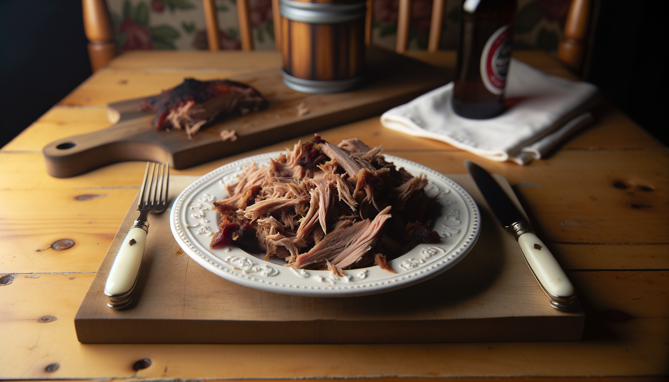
Question: Need depth of the fork at 138,235 from the camera.
Answer: The camera is 0.532 m from the fork at 138,235.

Question: Of the surface at 501,38 and the knife at 526,241, which sits deeper in the scene?
Answer: The surface at 501,38 sits farther back.

Question: what is distance of the white ceramic plate at 322,283 to the camera
Answer: Maybe 0.461 m.

